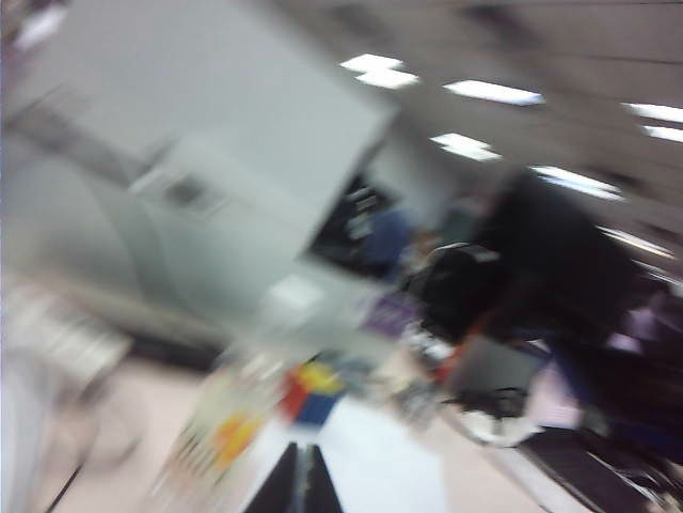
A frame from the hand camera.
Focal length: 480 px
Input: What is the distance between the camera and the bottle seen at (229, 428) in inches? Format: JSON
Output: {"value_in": 15.3}
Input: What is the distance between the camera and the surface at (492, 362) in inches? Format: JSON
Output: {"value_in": 46.8}
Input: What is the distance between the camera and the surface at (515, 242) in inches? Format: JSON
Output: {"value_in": 50.3}
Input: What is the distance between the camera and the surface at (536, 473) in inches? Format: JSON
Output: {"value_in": 36.9}
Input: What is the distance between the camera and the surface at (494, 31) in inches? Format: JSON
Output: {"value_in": 145.1}
